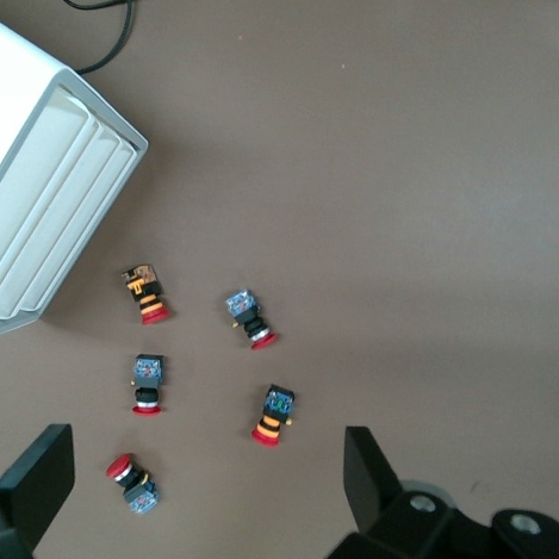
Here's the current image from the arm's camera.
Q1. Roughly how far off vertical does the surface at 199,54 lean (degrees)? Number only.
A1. 90

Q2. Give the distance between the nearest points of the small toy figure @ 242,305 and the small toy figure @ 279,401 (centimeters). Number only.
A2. 5.4

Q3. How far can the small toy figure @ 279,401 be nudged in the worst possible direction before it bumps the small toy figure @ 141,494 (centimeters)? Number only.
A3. 15.4

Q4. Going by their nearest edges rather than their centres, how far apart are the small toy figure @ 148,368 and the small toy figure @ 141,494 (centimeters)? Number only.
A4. 6.3

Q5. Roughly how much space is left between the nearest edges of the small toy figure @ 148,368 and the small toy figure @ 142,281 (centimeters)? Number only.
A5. 4.5

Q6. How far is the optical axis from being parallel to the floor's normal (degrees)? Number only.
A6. 6

